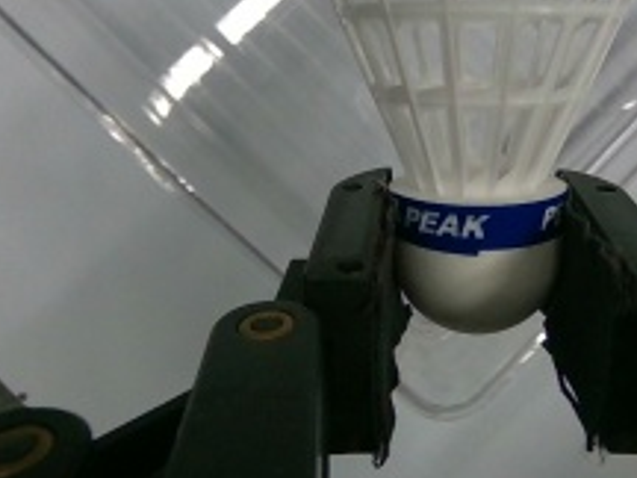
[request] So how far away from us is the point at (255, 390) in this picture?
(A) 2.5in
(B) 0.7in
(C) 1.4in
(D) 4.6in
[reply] A
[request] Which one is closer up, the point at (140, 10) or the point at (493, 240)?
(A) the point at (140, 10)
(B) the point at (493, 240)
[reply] B
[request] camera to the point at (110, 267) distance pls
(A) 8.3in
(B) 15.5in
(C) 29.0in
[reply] A
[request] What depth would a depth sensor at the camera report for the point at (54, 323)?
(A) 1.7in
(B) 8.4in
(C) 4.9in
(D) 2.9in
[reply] B
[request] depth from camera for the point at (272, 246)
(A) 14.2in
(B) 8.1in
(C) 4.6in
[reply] B
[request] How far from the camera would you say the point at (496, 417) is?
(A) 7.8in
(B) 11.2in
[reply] A
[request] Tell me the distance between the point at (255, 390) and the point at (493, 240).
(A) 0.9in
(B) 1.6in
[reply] B
